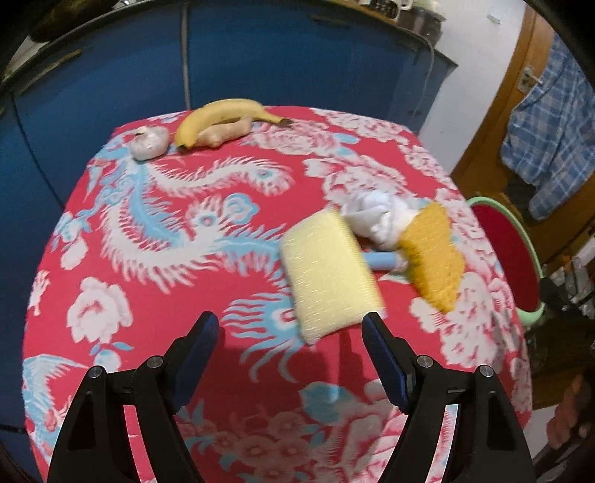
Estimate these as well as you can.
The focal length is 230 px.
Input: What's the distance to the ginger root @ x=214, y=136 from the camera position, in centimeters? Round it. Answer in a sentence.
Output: In camera coordinates, the ginger root @ x=214, y=136 has a depth of 24 centimeters.
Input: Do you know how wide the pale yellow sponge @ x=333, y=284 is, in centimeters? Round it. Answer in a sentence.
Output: Width-wise, the pale yellow sponge @ x=333, y=284 comes in at 5 centimeters.
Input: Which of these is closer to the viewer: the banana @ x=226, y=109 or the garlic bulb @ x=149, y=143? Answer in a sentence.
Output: Between the banana @ x=226, y=109 and the garlic bulb @ x=149, y=143, the one that comes first in depth is the garlic bulb.
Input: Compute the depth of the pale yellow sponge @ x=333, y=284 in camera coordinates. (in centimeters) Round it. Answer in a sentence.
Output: In camera coordinates, the pale yellow sponge @ x=333, y=284 has a depth of 14 centimeters.
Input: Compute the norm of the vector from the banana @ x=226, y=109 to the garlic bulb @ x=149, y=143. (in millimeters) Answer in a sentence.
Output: Measured in 3D, the distance from the banana @ x=226, y=109 to the garlic bulb @ x=149, y=143 is 118 millimeters.
